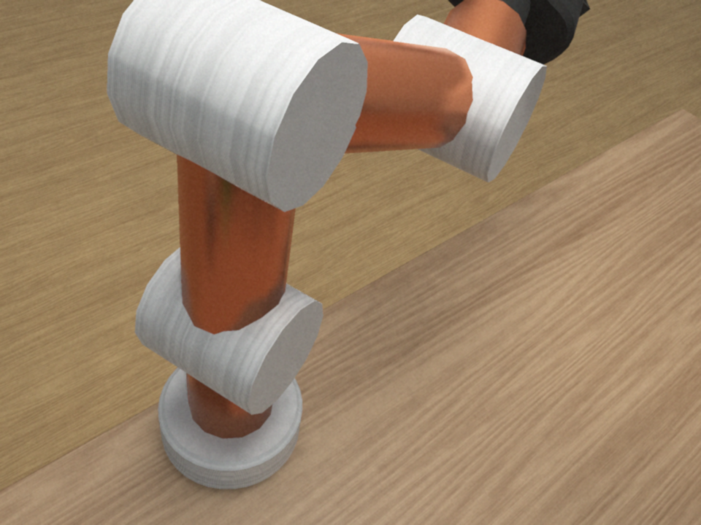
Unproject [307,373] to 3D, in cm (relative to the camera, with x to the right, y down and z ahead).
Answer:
(-3.3, 8.5, 51.5)

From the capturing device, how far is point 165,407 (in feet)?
1.45

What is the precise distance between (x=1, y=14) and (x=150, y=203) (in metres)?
0.97

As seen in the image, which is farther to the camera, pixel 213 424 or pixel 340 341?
pixel 340 341

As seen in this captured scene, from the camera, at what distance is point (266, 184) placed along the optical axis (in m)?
0.25

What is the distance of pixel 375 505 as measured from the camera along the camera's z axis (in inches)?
17.80

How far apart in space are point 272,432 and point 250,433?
1.5 centimetres

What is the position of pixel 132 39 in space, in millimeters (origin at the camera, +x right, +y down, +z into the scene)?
(-83, -85, 257)

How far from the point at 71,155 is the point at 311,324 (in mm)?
1452

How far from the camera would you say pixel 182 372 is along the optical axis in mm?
461

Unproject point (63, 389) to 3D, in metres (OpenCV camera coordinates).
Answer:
(-0.520, 0.231, 1.221)

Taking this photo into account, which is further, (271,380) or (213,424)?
(213,424)

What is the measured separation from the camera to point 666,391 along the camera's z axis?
548mm

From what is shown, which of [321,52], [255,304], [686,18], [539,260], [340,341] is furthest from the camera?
[686,18]

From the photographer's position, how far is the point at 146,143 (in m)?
1.72

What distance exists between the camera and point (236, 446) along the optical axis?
16.93 inches

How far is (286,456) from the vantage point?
0.46 m

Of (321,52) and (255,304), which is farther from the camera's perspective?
(255,304)

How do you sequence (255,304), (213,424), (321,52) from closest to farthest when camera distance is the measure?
1. (321,52)
2. (255,304)
3. (213,424)

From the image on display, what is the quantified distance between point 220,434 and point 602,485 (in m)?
0.27

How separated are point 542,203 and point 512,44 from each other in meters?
0.31

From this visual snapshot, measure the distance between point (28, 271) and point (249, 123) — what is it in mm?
1312

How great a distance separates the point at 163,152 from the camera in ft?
5.58
